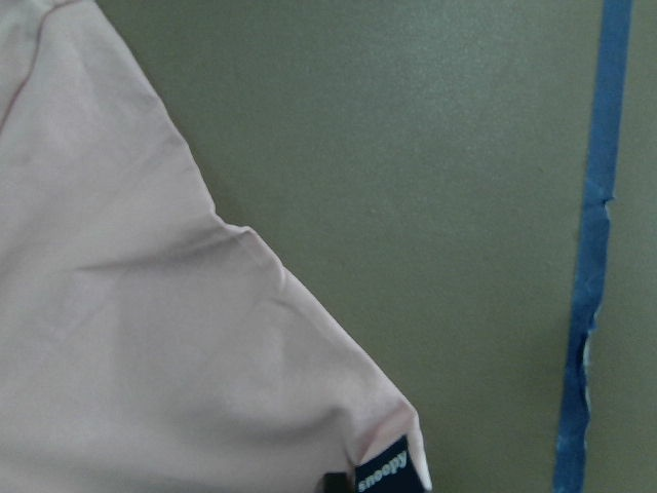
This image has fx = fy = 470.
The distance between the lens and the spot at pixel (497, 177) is 0.17 metres.
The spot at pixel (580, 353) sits 0.16 metres from the camera.
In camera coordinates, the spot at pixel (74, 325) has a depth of 0.16 metres.
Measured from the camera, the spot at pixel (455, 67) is 0.17 metres away.
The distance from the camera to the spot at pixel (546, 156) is 0.17 metres.
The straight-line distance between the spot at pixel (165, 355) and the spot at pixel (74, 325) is 0.03 metres.
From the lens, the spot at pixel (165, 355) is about 0.16 metres away.
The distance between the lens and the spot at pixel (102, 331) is 0.16 metres.
